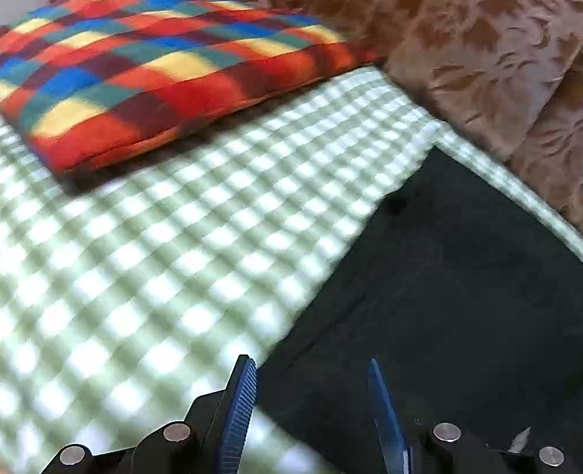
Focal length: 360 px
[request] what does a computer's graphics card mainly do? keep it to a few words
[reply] renders images for the screen
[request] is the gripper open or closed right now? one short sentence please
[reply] the gripper is open.
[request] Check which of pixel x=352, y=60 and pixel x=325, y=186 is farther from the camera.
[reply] pixel x=352, y=60
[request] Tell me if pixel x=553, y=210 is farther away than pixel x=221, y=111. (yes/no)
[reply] yes
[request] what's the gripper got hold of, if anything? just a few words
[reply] nothing gripped yet
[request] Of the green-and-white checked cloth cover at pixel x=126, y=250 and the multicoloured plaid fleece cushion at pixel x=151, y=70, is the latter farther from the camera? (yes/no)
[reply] yes
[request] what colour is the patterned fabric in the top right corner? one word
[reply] brown
